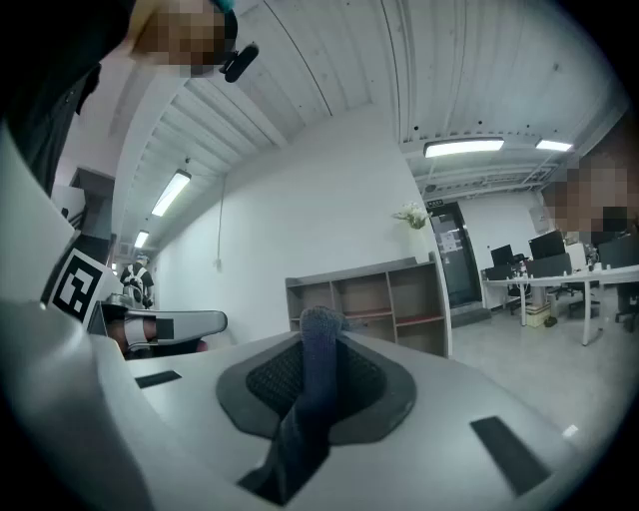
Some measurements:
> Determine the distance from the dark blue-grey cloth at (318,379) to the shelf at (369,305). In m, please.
Roughly 0.823 m
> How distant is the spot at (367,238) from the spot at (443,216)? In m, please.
Roughly 3.302 m
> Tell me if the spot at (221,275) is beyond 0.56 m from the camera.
Yep
